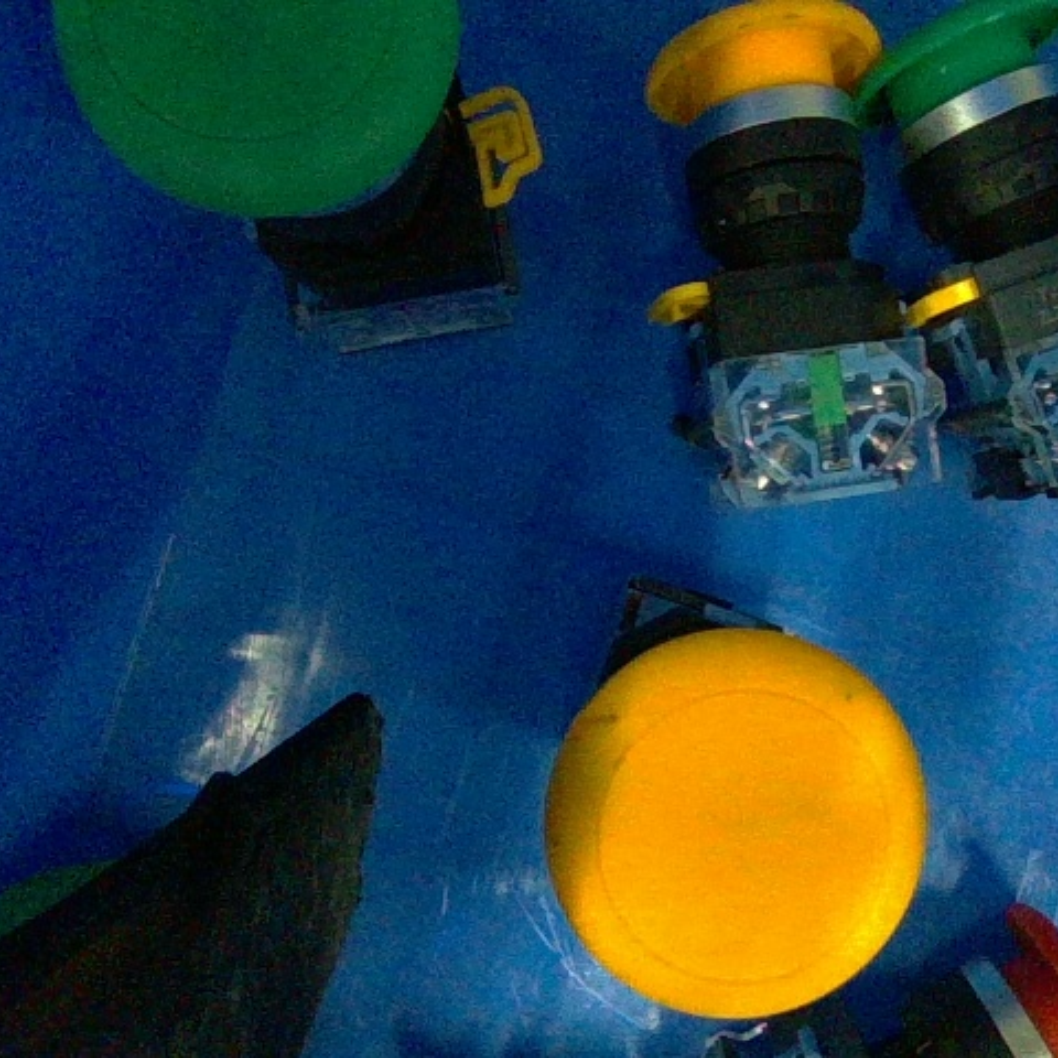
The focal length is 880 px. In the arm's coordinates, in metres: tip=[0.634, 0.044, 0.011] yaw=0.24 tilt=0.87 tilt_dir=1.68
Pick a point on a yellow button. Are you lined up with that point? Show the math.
Yellow button: at (737, 823)
Spot straight below the gripper: (727, 724)
Error right in the image ≈ -0.004 m
Error up in the image ≈ -0.011 m
Image right, in the arm's axes = (cos(yaw), sin(yaw)) = (cos(0.24), sin(0.24)) = (0.971, 0.238)
Image up, in the arm's axes = (-sin(yaw), cos(yaw)) = (-0.238, 0.971)
Move = error right × image right + error up × image up = -0.004 × (0.971, 0.238) + (-0.011) × (-0.238, 0.971) = (-0.001, -0.012) m
Target = tip + move = (0.634, 0.044) + (-0.001, -0.012) = (0.633, 0.032) m
Distance to move = √((-0.001)² + (-0.012)²) = 0.012 m
Lined up (within 0.02 m)? 0.012 < 0.02, so yes
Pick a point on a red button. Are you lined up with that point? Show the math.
Red button: at (1028, 995)
Spot straight below the gripper: (727, 724)
Error right in the image ≈ 0.060 m
Error up in the image ≈ -0.035 m
Image right, in the arm's axes = (cos(yaw), sin(yaw)) = (cos(0.24), sin(0.24)) = (0.971, 0.238)
Image up, in the arm's axes = (-sin(yaw), cos(yaw)) = (-0.238, 0.971)
Move = error right × image right + error up × image up = 0.060 × (0.971, 0.238) + (-0.035) × (-0.238, 0.971) = (0.067, -0.020) m
Target = tip + move = (0.634, 0.044) + (0.067, -0.020) = (0.701, 0.024) m
Distance to move = √(0.067² + (-0.020)²) = 0.070 m
Lined up (within 0.02 m)? 0.070 ≥ 0.02, so no
